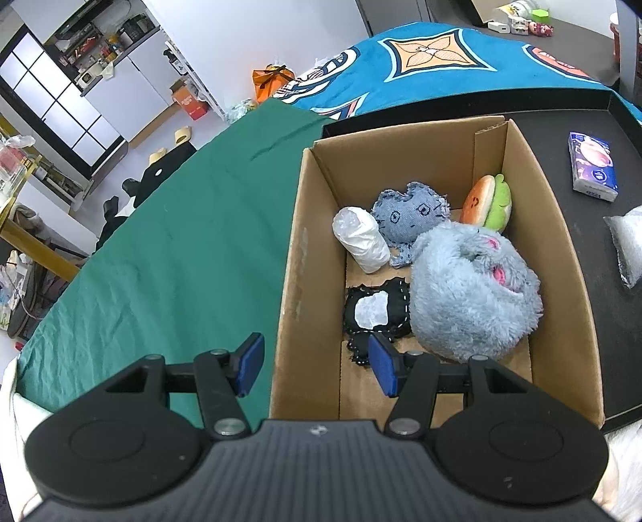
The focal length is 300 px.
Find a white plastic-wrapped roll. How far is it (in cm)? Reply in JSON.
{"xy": [361, 239], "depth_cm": 19.7}
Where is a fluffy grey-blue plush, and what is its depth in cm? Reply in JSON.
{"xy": [470, 293], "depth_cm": 13.0}
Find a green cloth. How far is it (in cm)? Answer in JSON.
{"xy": [161, 249], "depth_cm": 39.8}
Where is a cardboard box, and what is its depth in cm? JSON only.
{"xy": [297, 281], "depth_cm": 15.1}
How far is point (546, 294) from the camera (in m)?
0.128
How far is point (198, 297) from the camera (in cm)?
31.8
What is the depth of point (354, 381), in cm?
19.2
